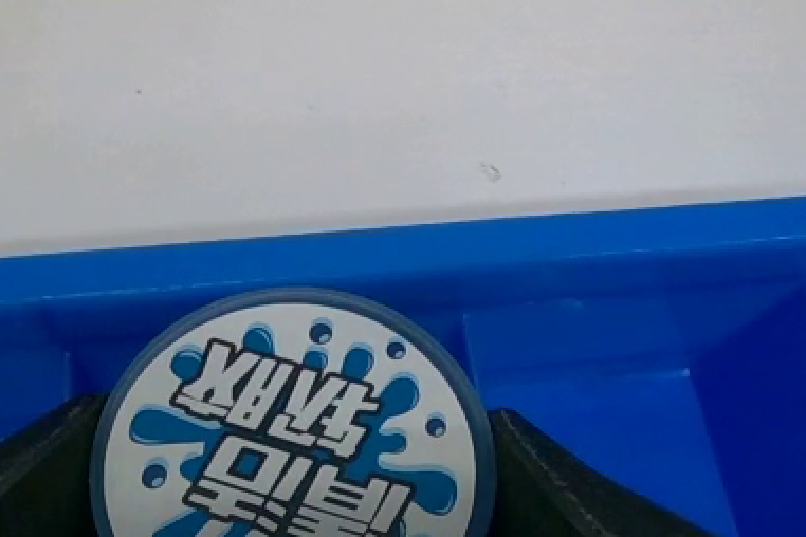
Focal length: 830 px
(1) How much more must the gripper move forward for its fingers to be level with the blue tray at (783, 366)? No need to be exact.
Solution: 0.04 m
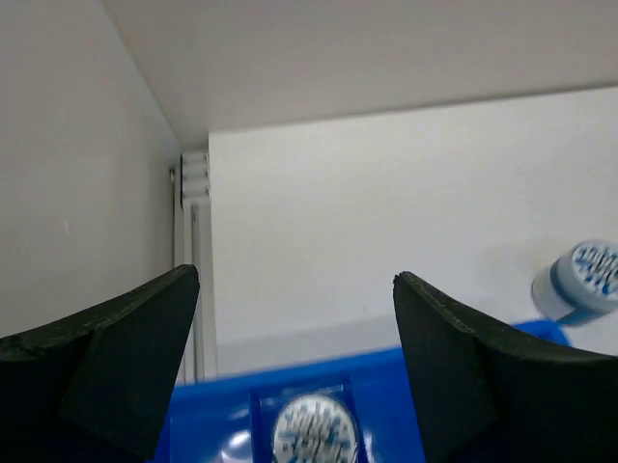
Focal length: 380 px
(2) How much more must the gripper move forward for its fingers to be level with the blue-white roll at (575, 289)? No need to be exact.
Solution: 0.10 m
